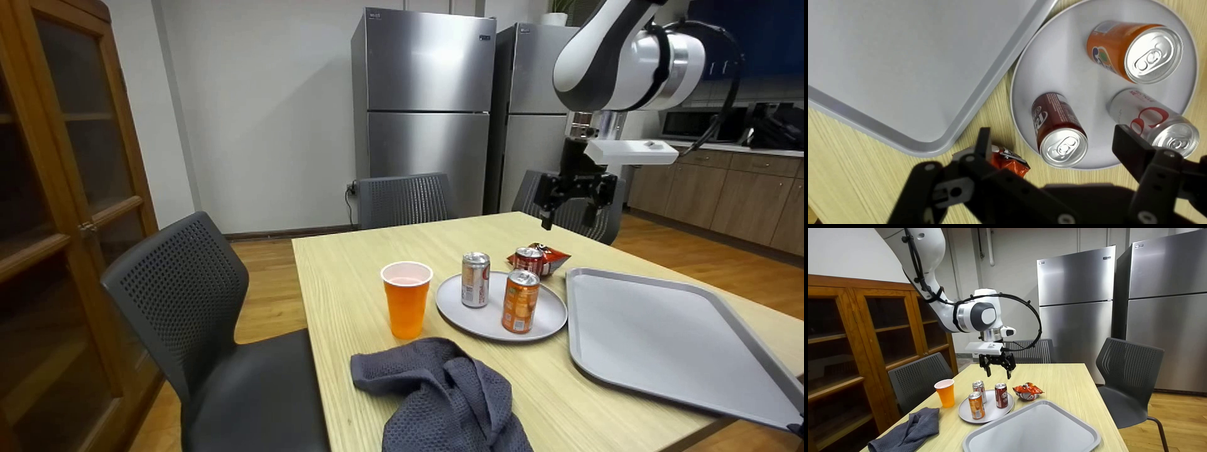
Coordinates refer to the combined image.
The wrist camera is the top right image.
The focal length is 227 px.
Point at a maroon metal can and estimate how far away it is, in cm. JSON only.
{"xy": [1058, 126], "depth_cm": 24.5}
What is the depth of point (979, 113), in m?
0.350
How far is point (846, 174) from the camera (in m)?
0.391
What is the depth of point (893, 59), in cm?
30.7
